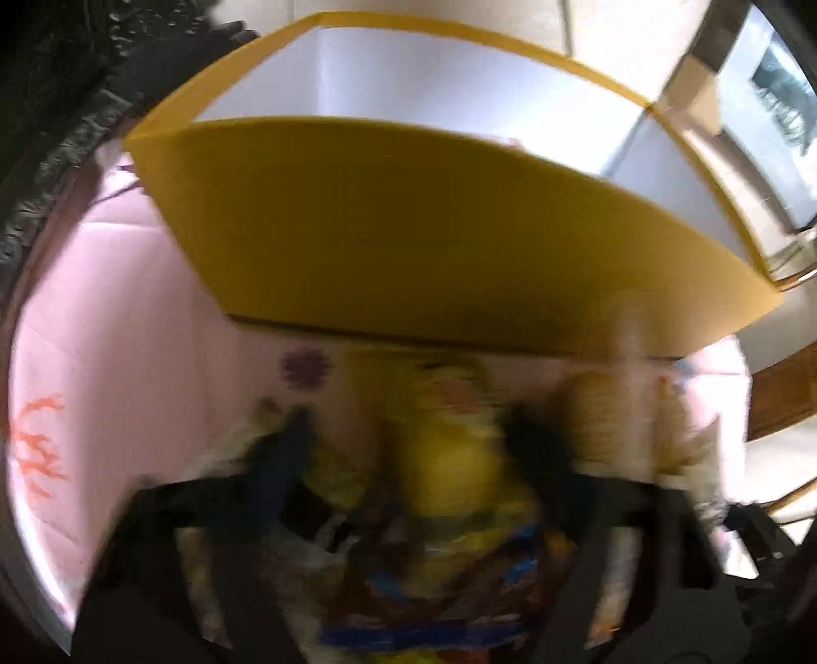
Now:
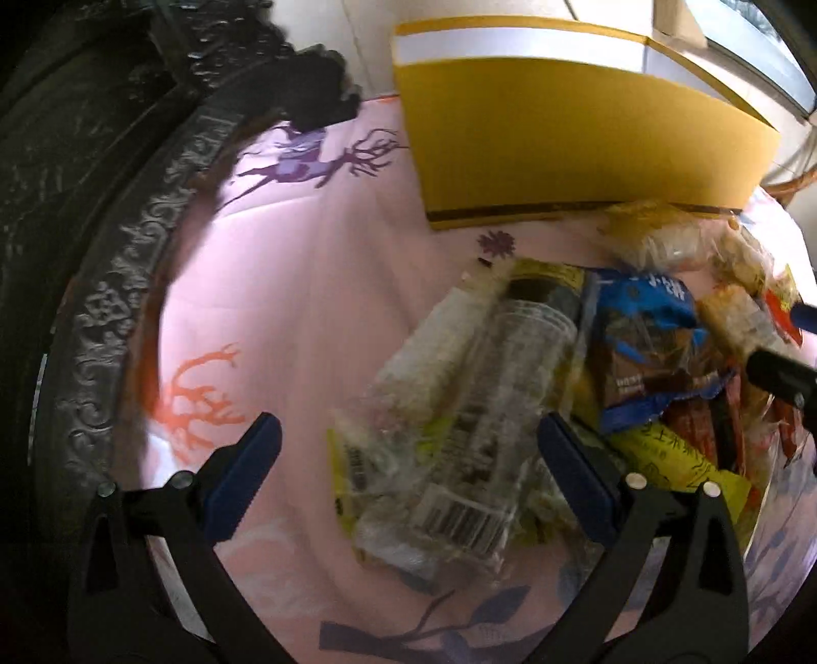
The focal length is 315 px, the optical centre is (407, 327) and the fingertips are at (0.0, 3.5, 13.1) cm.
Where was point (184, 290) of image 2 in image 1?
[35, 313]
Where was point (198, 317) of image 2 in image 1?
[40, 352]
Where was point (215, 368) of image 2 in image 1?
[48, 416]
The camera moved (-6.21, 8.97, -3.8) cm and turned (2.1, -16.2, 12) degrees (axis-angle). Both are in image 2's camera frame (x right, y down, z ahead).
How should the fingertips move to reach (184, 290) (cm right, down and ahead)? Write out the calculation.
In image 1: (35, 313)
Lens distortion: too large to triangulate
Depth: about 23.6 cm
Right of the camera: about -20.6 cm
Down from the camera: about -3.3 cm
Offset = (right, down, depth) - fingertips = (-20.6, -3.3, 23.6) - (0.0, 3.5, 13.1) = (-20.6, -6.8, 10.5) cm
Would the fingertips close on that exact spot? no
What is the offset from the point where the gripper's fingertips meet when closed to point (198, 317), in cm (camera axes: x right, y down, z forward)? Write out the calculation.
In image 1: (40, 352)
Lens distortion: too large to triangulate
Depth: about 22.3 cm
Right of the camera: about -17.6 cm
Down from the camera: about -0.8 cm
Offset = (right, down, depth) - fingertips = (-17.6, -0.8, 22.3) - (0.0, 3.5, 13.1) = (-17.6, -4.3, 9.2) cm
Would the fingertips close on that exact spot? no
